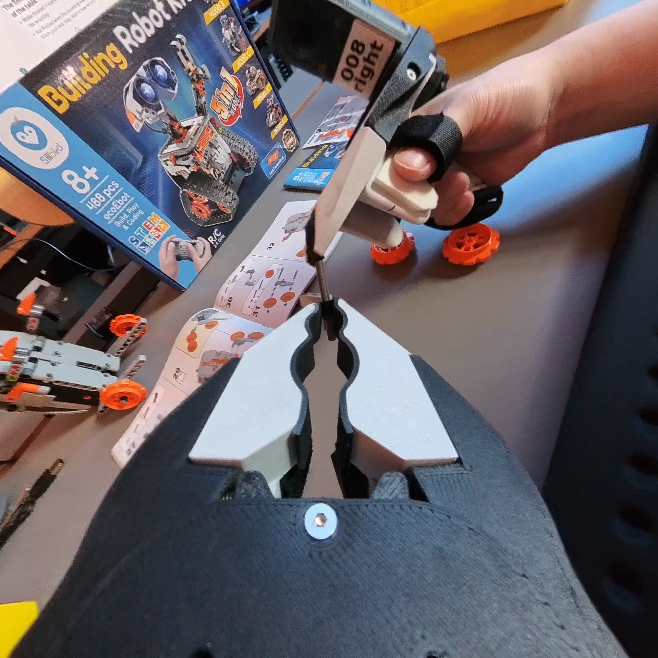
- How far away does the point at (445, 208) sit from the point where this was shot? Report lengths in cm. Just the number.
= 19.0
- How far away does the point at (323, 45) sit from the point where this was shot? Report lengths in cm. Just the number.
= 18.4
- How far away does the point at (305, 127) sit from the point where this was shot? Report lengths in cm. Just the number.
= 49.6
